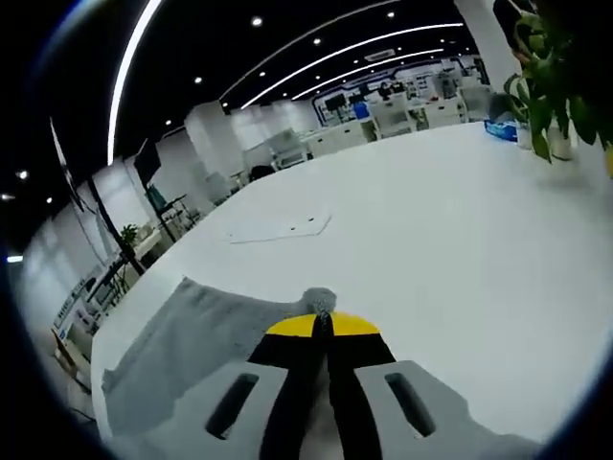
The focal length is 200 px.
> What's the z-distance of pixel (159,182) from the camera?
That's 142.1 in.
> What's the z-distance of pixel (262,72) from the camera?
That's 148.3 in.
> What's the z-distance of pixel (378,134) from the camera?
That's 88.1 in.
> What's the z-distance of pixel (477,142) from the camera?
That's 14.0 in.
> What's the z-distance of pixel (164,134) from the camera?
That's 144.9 in.
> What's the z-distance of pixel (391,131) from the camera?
That's 84.5 in.
